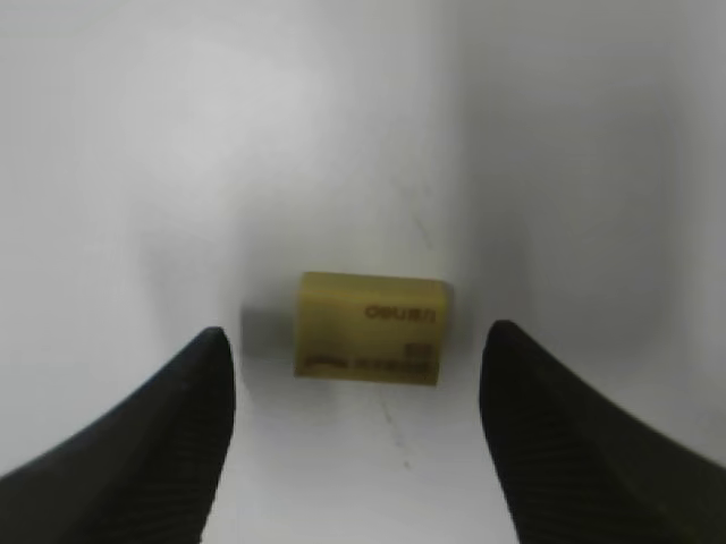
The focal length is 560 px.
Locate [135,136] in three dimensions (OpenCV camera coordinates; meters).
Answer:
(-0.046, -0.023, 0.113)

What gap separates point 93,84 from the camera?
0.360 ft

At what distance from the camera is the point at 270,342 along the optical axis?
0.128 metres

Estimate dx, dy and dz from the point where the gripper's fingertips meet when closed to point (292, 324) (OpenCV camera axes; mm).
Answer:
(-16, -9, 6)

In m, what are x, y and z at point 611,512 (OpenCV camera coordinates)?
(0.029, 0.030, 0.065)

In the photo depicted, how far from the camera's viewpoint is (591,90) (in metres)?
0.111

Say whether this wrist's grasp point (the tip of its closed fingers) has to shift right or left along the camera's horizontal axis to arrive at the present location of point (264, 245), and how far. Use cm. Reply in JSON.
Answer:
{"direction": "left", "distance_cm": 2.1}

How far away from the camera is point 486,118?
11.2 cm

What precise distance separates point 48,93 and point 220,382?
0.217ft

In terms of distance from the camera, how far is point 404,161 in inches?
4.52

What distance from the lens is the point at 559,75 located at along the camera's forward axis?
0.110 metres

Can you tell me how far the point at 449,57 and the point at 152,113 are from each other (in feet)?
0.196

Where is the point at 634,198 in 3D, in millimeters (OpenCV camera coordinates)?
(56, -11, 117)

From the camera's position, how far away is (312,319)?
11.4cm

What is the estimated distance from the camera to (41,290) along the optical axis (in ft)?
0.403

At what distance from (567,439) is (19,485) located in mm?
70

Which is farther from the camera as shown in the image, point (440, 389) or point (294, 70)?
point (440, 389)

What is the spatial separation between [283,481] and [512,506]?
0.060 meters

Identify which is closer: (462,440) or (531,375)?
(531,375)

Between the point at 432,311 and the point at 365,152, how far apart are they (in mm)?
35

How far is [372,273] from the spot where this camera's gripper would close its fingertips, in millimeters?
21

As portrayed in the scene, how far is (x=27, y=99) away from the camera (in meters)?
0.110

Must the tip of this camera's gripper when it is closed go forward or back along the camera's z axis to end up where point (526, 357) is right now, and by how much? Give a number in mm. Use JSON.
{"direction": "back", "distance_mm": 21}

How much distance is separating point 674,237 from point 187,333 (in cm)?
10.9
